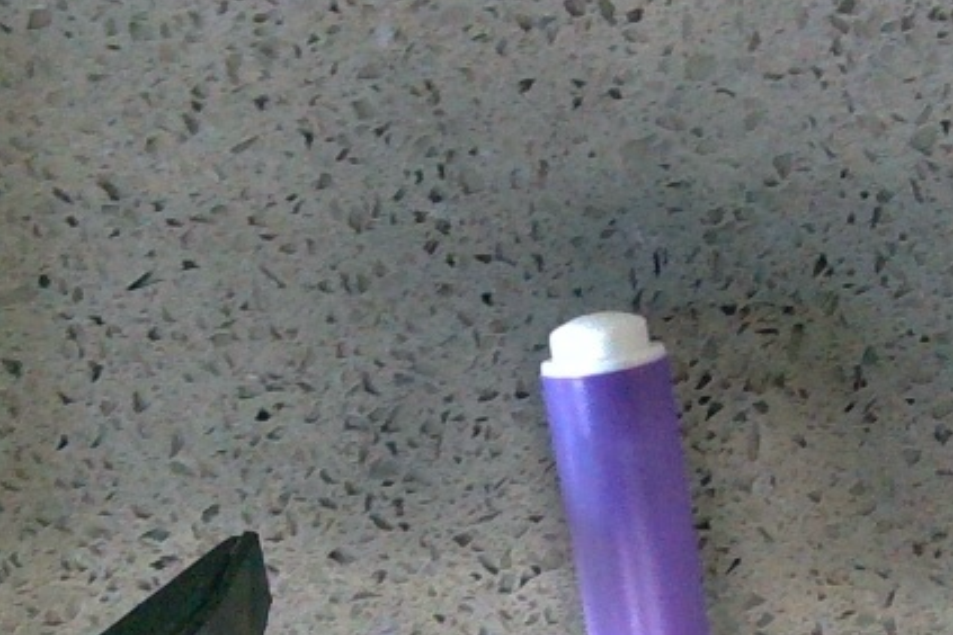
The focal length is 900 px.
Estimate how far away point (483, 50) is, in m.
0.112
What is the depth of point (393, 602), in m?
0.120
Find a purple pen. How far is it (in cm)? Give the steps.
Location: (607, 374)
Endpoints: (589, 625), (704, 605)
Span in pixels = sqrt((704 - 589)^2 + (625 - 605)^2) = 117 px
Real span ≈ 1.4 cm
Depth = focal length * real span / span in pixels = 900 * 1.4 / 117 = 10.8 cm
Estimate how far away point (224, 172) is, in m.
0.115
